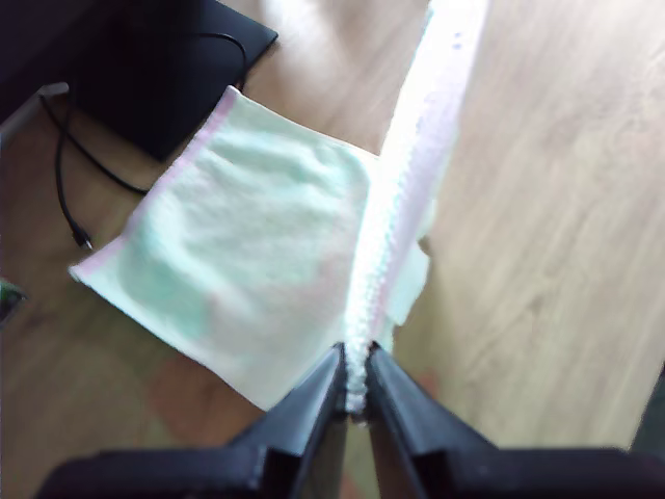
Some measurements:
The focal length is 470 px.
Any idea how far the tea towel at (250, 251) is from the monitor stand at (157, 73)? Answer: 22.0 cm.
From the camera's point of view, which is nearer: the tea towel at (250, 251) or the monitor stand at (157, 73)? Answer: The tea towel.
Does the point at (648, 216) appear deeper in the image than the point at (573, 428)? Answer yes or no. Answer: Yes.
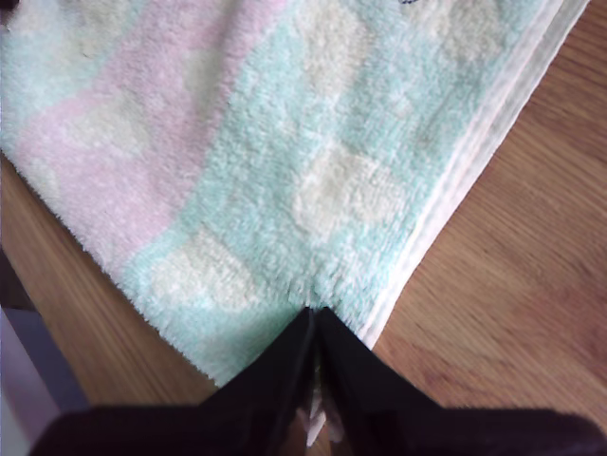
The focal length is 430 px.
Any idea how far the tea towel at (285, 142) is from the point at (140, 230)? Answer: 6.3 cm.
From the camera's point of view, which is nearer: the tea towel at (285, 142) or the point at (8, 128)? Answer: The tea towel at (285, 142).
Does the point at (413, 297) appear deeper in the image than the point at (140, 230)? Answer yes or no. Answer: No.
